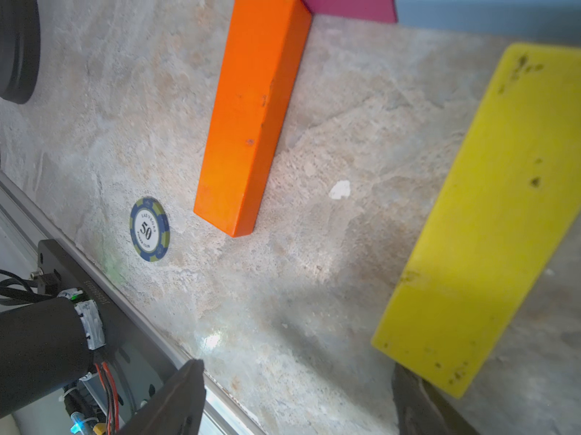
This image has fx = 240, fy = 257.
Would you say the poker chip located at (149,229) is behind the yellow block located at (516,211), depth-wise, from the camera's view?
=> Yep
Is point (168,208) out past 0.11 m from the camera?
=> Yep
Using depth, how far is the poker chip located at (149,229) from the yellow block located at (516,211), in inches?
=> 7.2 in
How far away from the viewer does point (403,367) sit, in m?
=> 0.083 m
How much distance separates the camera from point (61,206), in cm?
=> 23.8 cm
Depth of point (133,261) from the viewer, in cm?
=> 18.3 cm
